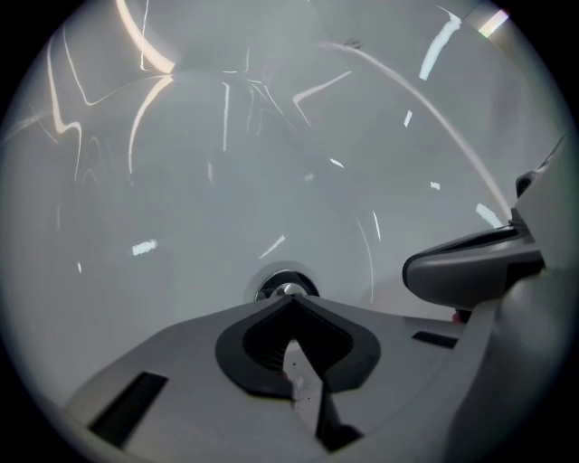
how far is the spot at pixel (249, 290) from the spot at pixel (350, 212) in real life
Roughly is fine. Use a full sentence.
The segment joining the spot at pixel (350, 212) and the spot at pixel (249, 290) has a length of 169 mm.
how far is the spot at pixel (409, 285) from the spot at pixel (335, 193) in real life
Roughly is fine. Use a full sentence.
The segment joining the spot at pixel (335, 193) and the spot at pixel (409, 285) has a length of 155 mm.
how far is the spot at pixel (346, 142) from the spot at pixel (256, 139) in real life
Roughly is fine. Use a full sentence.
The segment joining the spot at pixel (256, 139) and the spot at pixel (346, 142) has a length of 148 mm.
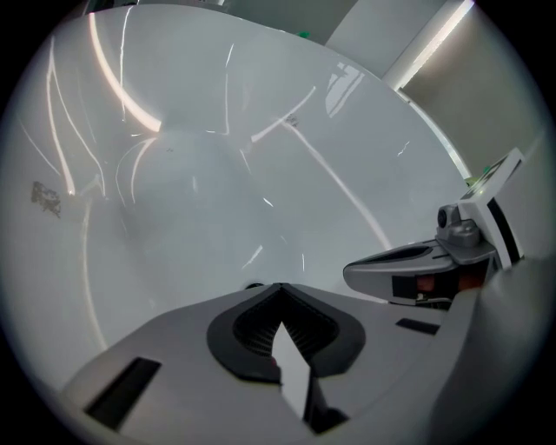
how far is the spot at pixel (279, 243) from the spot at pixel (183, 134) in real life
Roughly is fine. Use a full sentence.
The segment joining the spot at pixel (183, 134) and the spot at pixel (279, 243) has a length of 503 mm.
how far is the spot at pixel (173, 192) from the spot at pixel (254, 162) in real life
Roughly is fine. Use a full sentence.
The segment joining the spot at pixel (254, 162) and the spot at pixel (173, 192) has a length of 248 mm.
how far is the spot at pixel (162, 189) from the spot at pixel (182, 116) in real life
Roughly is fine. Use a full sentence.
The segment joining the spot at pixel (182, 116) and the spot at pixel (162, 189) has a length of 320 mm.
